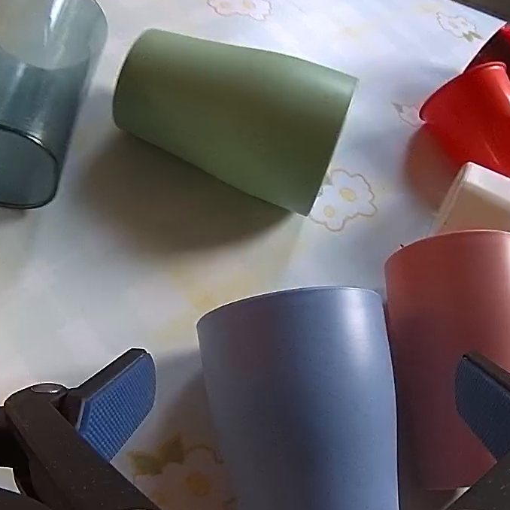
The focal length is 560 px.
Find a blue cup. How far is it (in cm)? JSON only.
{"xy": [299, 370], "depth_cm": 16.0}
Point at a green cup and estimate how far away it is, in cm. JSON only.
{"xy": [257, 119], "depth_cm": 23.6}
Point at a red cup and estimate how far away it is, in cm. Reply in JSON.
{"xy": [474, 116], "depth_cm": 31.7}
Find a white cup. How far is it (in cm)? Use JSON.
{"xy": [483, 201], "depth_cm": 27.3}
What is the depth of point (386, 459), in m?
0.17
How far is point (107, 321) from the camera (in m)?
0.23
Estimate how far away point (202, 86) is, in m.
0.24
